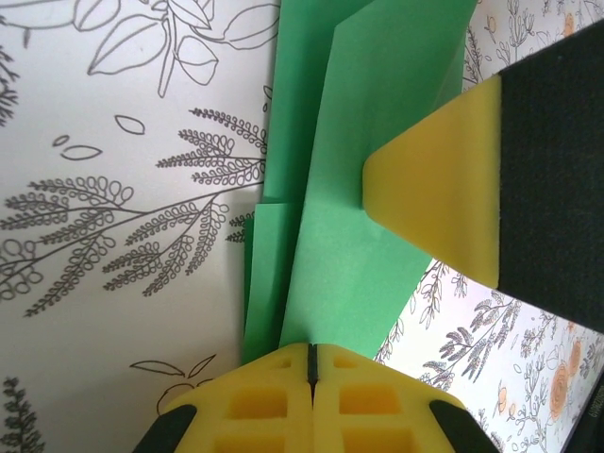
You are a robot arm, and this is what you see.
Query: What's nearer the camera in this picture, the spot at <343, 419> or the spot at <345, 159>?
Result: spot at <343, 419>
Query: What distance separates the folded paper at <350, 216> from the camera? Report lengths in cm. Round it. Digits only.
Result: 10
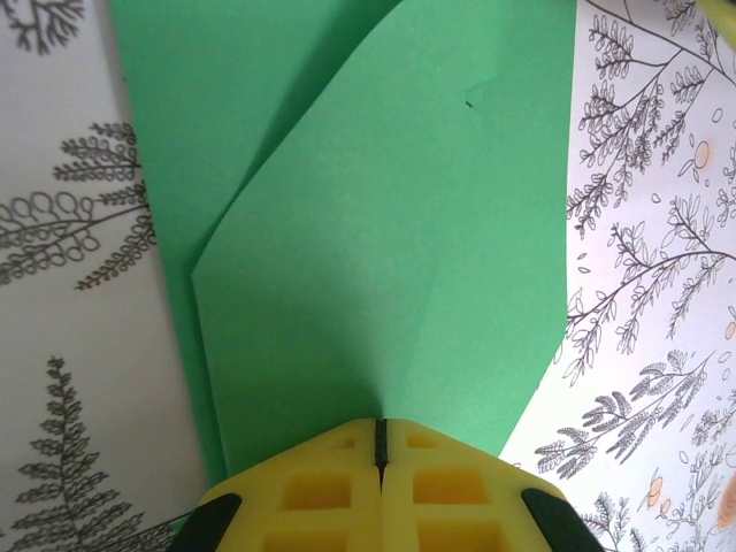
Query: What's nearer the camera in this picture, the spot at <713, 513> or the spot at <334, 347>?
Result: spot at <334, 347>
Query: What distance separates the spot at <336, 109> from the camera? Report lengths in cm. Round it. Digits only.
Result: 7
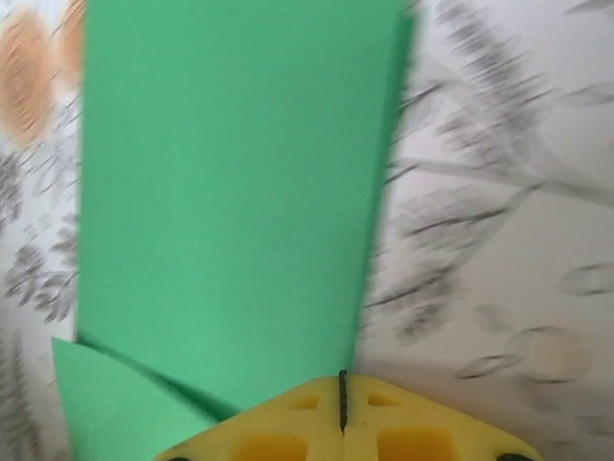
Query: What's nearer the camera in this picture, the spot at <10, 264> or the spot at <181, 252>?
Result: spot at <181, 252>
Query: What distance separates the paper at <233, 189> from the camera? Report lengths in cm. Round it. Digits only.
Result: 11
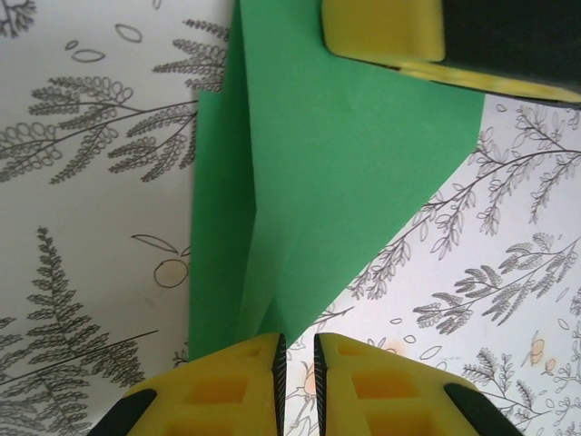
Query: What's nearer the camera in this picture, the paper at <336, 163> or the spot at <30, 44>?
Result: spot at <30, 44>
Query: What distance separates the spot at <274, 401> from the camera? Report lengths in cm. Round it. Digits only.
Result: 7
